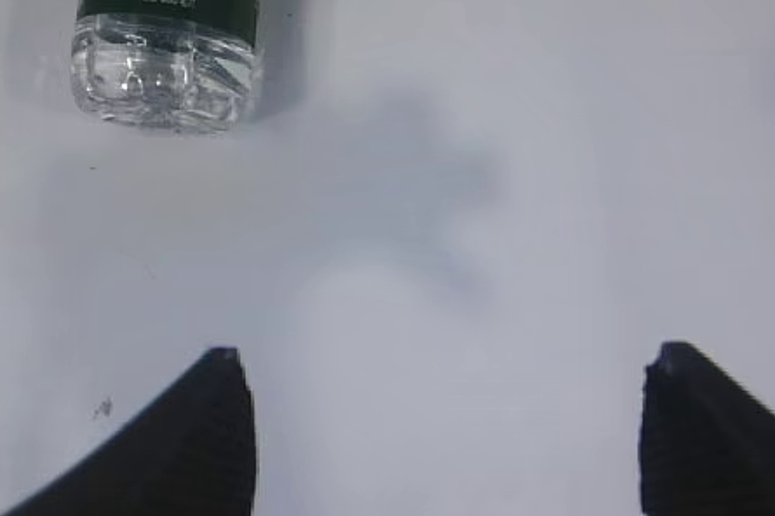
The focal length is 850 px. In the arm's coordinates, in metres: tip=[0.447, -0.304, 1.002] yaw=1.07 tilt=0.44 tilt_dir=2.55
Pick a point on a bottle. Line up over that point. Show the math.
Bottle: at (168, 53)
Going straight down, the gripper lands at: (413, 263)
Error right in the picture ≈ -0.082 m
Error up in the picture ≈ 0.076 m
Picture right, in the arm's axes = (cos(yaw), sin(yaw)) = (cos(1.07), sin(1.07)) = (0.480, 0.877)
Picture up, in the arm's axes = (-sin(yaw), cos(yaw)) = (-0.877, 0.480)
Move = error right * picture right + error up * picture up = -0.082 * (0.480, 0.877) + 0.076 * (-0.877, 0.480) = (-0.106, -0.035) m
Target = tip + move = (0.447, -0.304) + (-0.106, -0.035) = (0.341, -0.339) m
Distance to move = sqrt((-0.106)^2 + (-0.035)^2) = 0.112 m
Lined up before moving (within 0.02 m)? 0.112 >= 0.02, so no
